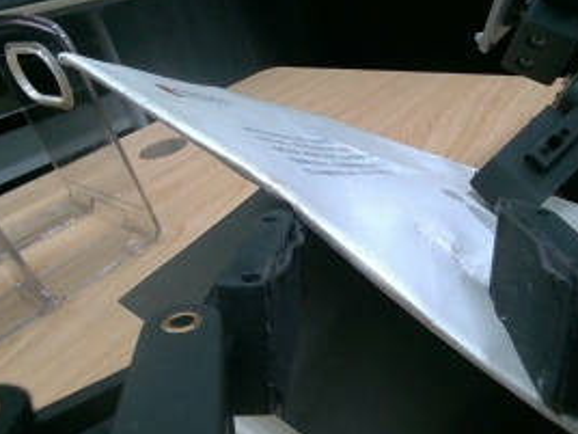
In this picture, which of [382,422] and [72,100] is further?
[72,100]

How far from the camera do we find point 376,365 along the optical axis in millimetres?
201

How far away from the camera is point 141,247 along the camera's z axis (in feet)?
1.11

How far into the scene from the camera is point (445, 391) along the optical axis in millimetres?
182

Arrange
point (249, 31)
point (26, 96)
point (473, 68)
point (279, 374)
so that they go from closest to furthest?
point (279, 374), point (26, 96), point (473, 68), point (249, 31)

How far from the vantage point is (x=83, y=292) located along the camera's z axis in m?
0.31

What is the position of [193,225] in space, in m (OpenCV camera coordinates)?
(-0.068, 0.006, 0.352)

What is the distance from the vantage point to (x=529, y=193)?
15.2 cm

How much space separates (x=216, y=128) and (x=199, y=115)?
1.2 cm

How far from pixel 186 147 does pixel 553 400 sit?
0.45 metres

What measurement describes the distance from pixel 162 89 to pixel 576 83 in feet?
0.51

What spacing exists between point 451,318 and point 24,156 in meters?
1.96

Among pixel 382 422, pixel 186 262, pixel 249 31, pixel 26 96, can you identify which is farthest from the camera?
pixel 249 31

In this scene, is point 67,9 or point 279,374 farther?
point 67,9

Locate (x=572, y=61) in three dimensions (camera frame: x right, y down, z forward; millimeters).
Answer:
(131, -72, 199)

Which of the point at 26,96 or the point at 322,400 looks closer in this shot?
the point at 322,400

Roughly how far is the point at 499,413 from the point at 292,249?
0.431 ft

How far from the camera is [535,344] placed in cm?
7.8

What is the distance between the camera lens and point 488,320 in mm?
95

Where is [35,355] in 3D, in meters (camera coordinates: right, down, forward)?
(-0.135, 0.074, 0.272)

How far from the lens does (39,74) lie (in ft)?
1.09

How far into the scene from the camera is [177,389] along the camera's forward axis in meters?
0.05

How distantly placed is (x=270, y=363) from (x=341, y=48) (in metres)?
1.67
